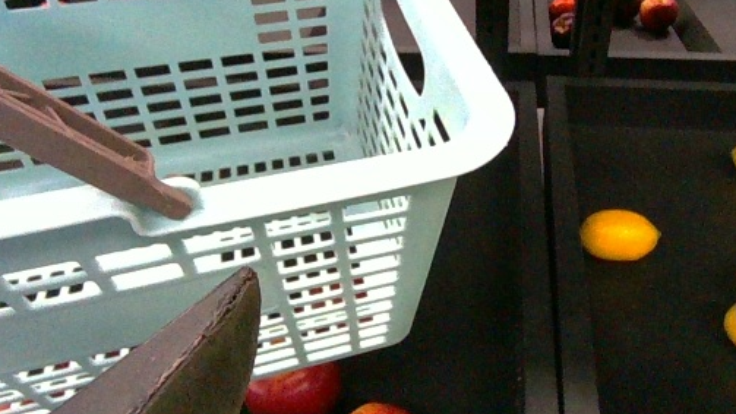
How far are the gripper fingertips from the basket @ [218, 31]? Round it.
0.38 m
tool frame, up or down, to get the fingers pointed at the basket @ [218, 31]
down
